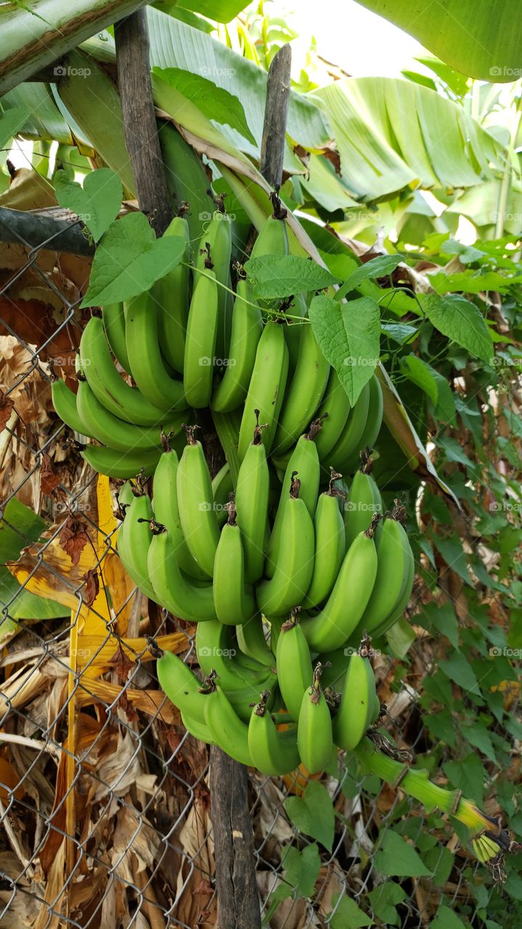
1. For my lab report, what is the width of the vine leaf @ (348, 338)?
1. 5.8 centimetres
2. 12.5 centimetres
1
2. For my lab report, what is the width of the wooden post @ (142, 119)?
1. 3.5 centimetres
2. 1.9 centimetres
1
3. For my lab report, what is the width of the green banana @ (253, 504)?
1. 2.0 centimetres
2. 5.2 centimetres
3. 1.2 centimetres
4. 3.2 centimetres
4
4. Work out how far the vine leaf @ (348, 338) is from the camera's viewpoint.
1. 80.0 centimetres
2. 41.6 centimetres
1
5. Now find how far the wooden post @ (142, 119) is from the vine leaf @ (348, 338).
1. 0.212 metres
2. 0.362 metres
2
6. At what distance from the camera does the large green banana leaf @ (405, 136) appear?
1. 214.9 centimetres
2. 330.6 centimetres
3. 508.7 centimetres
1
